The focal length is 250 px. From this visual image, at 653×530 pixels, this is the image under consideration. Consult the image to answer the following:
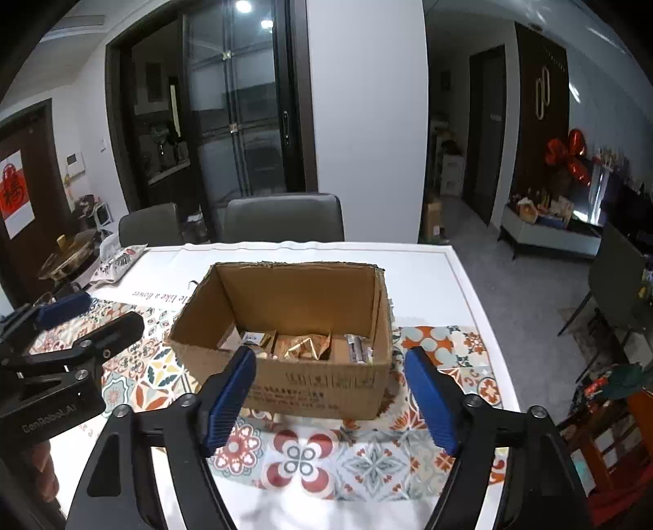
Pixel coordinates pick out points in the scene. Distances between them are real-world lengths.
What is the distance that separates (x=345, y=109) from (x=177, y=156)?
2.669 metres

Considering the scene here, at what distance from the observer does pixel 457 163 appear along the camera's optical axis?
2.852m

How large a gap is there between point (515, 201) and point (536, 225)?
317 mm

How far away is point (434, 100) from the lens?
295.3 cm

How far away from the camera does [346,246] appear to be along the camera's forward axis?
0.662 metres

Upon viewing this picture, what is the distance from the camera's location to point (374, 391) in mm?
235

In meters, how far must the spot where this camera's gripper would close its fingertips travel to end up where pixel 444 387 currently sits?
0.064

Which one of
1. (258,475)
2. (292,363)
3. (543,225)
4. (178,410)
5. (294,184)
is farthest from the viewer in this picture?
(543,225)

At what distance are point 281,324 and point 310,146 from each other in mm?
1135

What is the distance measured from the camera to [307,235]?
718mm

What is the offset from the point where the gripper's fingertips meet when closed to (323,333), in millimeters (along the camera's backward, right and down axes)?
(-278, -13, 50)

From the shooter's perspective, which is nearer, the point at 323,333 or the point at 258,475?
the point at 258,475

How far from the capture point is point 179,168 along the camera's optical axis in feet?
6.734

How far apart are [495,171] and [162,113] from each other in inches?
149.80

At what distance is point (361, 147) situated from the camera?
3.904 ft

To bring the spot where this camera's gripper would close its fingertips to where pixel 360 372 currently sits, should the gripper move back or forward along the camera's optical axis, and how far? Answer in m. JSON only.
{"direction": "forward", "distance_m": 0.083}

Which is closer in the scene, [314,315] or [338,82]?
[314,315]

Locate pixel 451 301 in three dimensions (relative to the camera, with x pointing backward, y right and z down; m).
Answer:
(-0.474, 0.249, 0.042)

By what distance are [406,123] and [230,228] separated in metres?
1.018

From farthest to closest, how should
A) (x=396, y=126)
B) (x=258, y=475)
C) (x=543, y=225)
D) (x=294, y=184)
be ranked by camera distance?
(x=543, y=225) > (x=294, y=184) > (x=396, y=126) > (x=258, y=475)

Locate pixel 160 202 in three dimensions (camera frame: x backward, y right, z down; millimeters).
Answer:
(-1842, -1558, -725)

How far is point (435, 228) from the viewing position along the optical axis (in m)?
1.454

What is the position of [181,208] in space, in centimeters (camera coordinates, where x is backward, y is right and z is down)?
(-218.4, -153.7, -74.1)

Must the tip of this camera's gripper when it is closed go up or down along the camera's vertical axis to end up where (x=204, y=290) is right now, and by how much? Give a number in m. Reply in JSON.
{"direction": "up", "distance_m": 0.023}

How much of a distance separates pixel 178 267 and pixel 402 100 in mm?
1250

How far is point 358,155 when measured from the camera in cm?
122.2

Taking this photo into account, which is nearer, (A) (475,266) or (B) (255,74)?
(B) (255,74)
